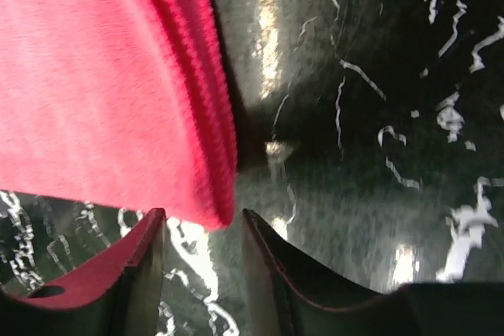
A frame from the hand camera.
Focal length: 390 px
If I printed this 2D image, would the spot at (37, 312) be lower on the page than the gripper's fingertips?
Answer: yes
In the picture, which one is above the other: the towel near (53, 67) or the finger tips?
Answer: the towel near (53, 67)
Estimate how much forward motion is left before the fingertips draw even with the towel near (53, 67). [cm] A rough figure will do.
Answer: 6
